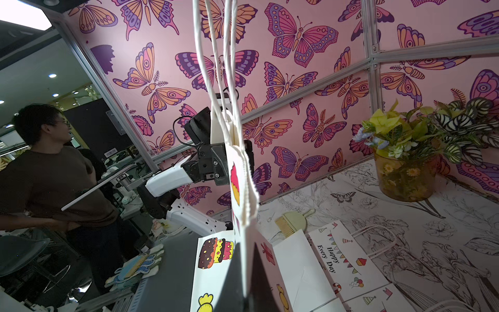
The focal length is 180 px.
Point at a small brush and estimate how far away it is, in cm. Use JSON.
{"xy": [291, 221], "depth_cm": 70.1}
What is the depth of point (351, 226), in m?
0.59
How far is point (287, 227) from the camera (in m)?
0.69
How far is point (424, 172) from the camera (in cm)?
53.1
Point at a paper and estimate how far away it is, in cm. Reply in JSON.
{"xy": [356, 275], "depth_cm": 47.0}
